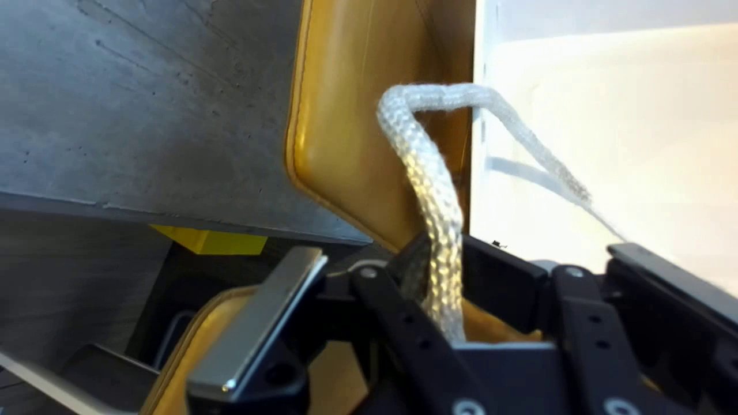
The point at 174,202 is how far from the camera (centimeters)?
46.3cm
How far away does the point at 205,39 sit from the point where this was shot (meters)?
0.422m
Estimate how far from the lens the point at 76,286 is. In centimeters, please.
117.9cm
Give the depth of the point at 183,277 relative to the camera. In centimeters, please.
141.1cm
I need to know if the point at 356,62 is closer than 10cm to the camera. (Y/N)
N
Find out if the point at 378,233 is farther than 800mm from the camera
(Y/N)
N
